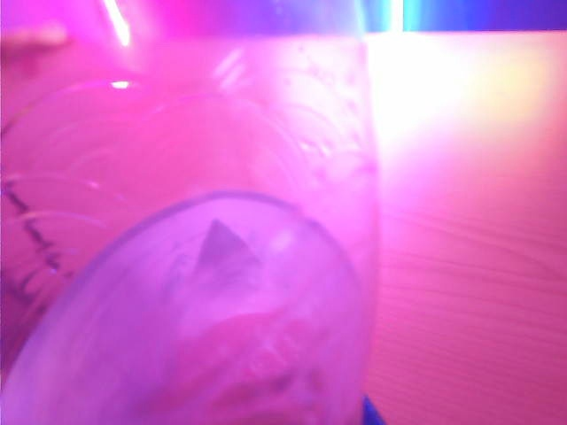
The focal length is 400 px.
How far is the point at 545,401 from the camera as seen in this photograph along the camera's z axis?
181mm

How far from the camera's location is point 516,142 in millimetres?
329

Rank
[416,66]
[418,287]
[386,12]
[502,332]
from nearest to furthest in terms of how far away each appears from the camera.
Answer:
[502,332]
[418,287]
[416,66]
[386,12]

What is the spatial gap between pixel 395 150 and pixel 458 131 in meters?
0.059

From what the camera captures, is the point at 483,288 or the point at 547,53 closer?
the point at 483,288

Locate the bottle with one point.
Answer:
(204, 266)

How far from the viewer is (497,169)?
0.308 meters

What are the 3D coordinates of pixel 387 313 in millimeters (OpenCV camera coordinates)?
(56, 59, 230)

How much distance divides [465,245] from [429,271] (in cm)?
3.2

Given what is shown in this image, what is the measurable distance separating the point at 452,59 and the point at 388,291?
33.9cm

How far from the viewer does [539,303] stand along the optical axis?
218mm

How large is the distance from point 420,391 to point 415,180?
169 mm

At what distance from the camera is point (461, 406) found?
0.610 feet

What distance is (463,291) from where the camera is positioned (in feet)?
0.761

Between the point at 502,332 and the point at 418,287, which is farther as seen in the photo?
the point at 418,287

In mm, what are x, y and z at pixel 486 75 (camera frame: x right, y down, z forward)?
(206, -141, 422)

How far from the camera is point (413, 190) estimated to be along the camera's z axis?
306mm

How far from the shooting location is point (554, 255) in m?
0.240
